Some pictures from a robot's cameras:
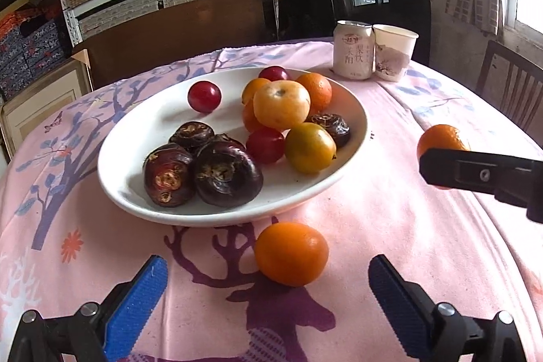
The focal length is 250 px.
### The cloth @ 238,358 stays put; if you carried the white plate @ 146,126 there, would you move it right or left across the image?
Right.

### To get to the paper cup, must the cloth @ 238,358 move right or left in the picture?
Right.

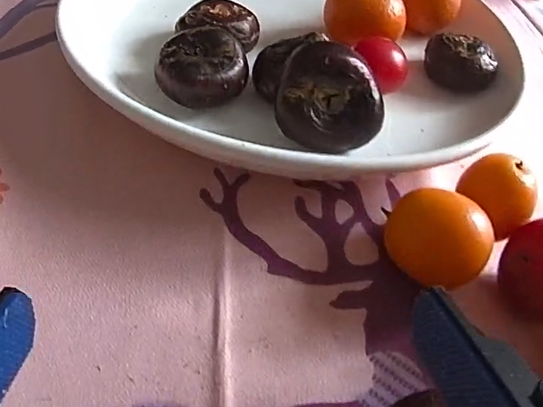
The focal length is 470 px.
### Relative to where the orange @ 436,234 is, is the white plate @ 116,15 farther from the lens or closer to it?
Farther.

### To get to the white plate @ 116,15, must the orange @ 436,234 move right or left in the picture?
Left.

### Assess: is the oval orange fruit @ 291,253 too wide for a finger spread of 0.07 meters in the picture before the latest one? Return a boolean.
False

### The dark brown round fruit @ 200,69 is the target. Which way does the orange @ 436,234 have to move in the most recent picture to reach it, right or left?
Left.

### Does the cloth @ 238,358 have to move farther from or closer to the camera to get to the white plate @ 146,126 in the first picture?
Farther.

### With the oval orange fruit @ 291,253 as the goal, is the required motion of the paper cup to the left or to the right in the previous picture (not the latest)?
Left.

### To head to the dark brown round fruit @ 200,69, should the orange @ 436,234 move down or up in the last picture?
Up.

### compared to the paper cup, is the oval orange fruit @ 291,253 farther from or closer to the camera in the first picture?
Closer.

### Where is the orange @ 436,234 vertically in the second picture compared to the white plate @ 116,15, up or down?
Down.

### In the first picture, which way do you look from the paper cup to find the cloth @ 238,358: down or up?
Down.

